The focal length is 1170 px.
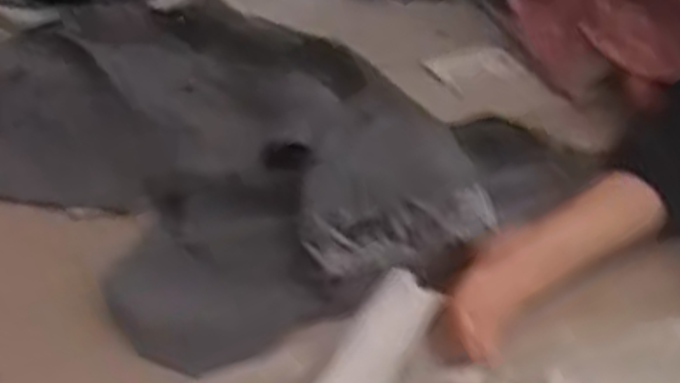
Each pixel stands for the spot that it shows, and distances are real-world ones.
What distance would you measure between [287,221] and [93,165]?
264 millimetres

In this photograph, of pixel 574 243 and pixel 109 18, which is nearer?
pixel 574 243

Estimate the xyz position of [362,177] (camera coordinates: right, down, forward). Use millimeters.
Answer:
(24, -15, 1234)

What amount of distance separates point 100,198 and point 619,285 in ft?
1.87

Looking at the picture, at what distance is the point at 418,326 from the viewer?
101.6 cm

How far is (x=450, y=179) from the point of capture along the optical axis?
1245mm

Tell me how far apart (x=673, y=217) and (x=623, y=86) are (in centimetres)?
28.8

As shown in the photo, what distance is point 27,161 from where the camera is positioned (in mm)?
1361

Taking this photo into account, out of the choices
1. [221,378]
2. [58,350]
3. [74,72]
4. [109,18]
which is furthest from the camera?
[109,18]

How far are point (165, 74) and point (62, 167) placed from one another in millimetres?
185

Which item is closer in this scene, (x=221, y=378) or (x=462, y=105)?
(x=221, y=378)

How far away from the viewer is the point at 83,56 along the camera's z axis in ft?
4.80

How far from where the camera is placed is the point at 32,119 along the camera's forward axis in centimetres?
140.2

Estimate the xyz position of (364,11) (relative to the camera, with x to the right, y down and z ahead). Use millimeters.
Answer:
(36, -261, 1698)

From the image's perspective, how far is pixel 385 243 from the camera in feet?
3.85

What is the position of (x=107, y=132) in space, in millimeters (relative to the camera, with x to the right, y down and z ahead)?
(-270, -69, 1381)

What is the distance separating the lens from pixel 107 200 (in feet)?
4.27

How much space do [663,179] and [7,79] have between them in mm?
784

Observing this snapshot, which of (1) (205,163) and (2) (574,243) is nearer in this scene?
(2) (574,243)

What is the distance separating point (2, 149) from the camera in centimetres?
137.7

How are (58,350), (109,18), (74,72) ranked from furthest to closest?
(109,18), (74,72), (58,350)

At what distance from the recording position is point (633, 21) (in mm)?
1541

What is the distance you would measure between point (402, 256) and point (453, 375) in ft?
0.61
